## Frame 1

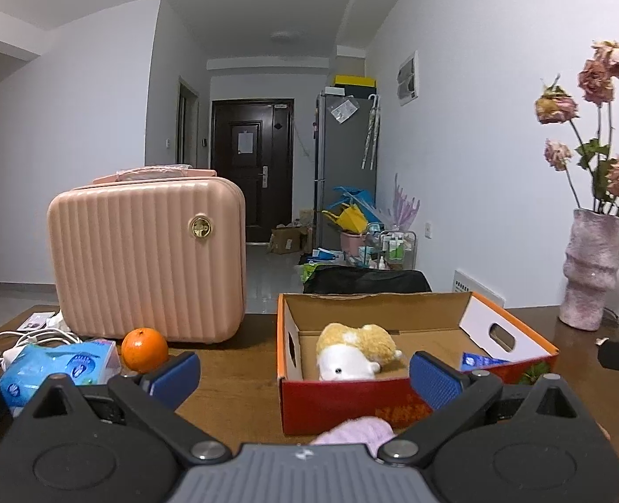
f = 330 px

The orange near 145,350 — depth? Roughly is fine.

approx. 0.36 m

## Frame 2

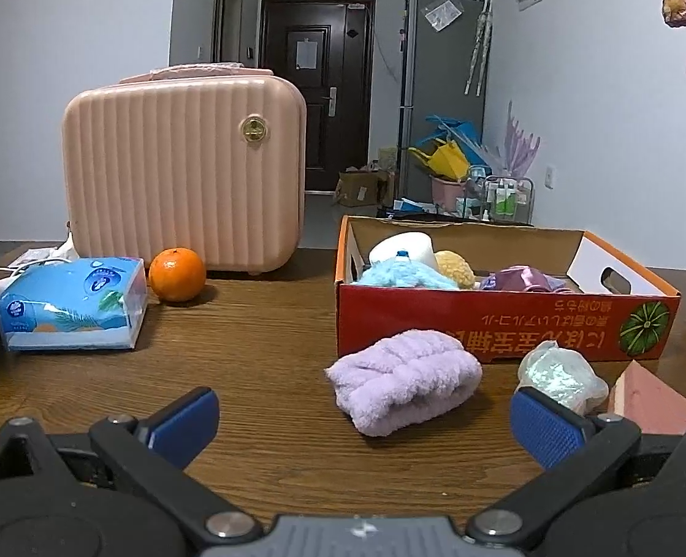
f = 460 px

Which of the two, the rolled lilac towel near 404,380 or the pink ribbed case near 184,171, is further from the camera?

the pink ribbed case

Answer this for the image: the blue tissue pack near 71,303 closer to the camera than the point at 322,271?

yes

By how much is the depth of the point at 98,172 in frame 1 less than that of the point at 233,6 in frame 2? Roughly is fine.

1.20 m

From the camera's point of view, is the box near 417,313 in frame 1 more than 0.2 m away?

yes

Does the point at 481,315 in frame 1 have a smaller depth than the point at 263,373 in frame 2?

no

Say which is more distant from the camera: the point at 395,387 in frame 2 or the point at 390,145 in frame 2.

the point at 390,145 in frame 2

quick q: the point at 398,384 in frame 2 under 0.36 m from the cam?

yes

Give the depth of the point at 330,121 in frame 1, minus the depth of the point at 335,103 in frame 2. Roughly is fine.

-1.69 m

